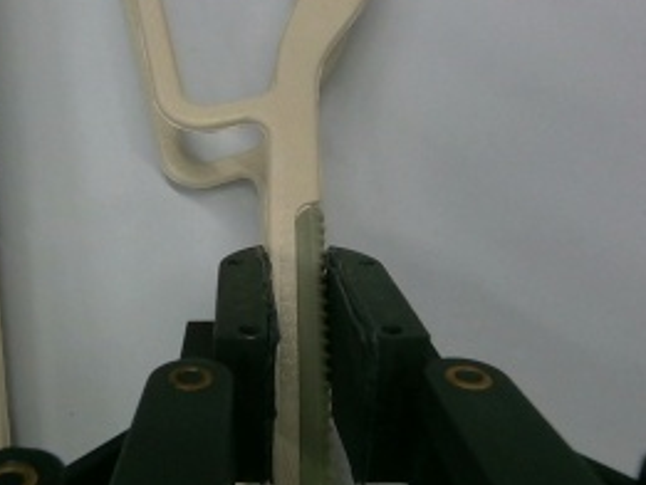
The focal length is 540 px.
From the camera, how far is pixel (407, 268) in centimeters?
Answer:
That's 12.8 centimetres.
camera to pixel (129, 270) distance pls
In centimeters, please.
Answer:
Its depth is about 12.5 centimetres.
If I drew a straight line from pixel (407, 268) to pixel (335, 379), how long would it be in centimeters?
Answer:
Estimated: 5.0 centimetres.
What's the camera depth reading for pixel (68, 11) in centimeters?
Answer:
Looks like 15.3 centimetres.
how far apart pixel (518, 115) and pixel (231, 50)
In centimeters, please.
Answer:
Straight line: 7.7 centimetres.
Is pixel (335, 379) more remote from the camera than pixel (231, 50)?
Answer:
no
